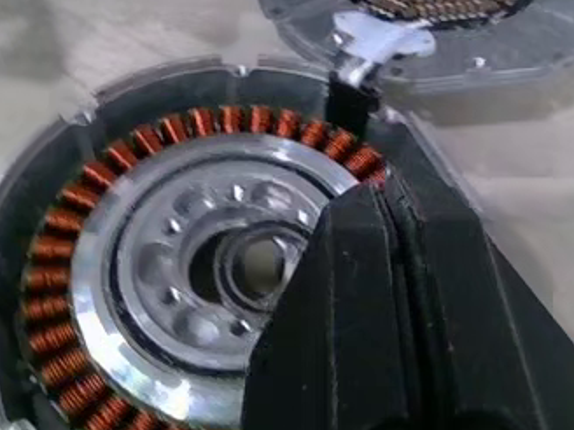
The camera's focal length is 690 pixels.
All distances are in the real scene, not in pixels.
The vector from the point at (32, 9) to the point at (258, 203) has a length of 4.4 inches.
The camera is separated from the point at (32, 9) by 7.9 inches.
The vector from the point at (482, 55) to the point at (436, 63) has a length of 0.4 inches.
A straight line from the point at (555, 339) to the point at (289, 298) would be 1.1 inches long.
The camera is separated from the point at (436, 63) by 5.8 inches.
In this image, the depth of the point at (289, 298) is roughly 2.9 inches.
